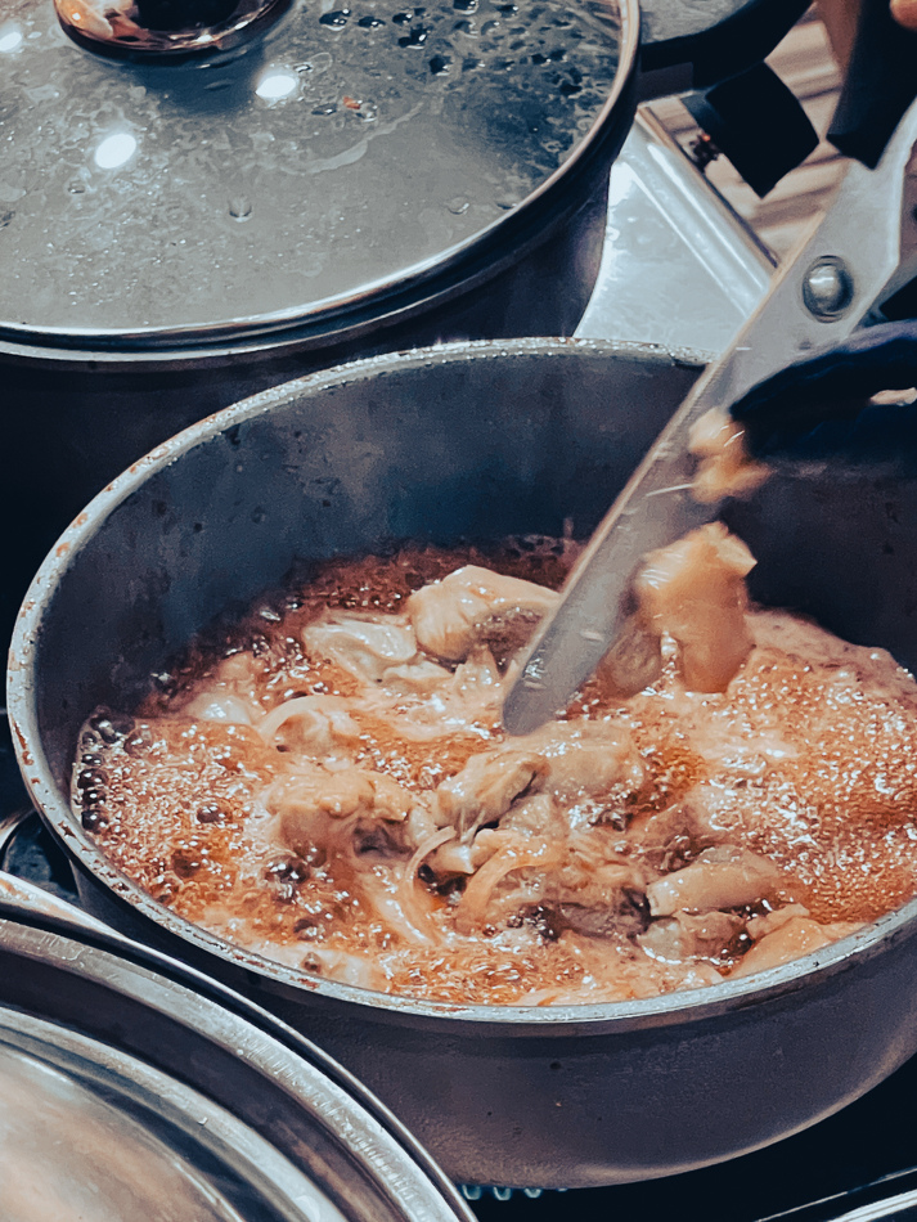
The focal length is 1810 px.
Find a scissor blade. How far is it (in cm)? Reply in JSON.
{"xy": [608, 579], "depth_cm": 42.6}
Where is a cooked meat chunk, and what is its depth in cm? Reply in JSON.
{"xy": [701, 603], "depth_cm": 45.6}
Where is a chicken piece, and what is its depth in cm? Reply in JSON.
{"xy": [539, 772], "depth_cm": 43.5}
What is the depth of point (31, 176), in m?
0.500
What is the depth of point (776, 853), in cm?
43.1
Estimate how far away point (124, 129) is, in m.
0.508
